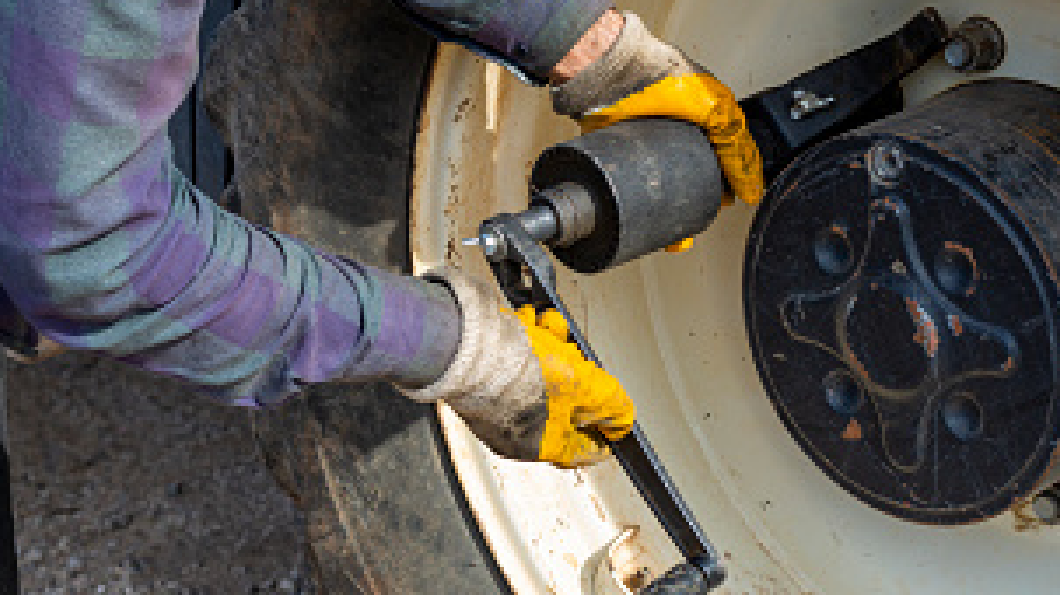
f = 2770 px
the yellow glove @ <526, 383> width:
0.10 m
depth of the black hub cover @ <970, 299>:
1.89 m
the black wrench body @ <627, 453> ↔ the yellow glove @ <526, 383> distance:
0.12 m
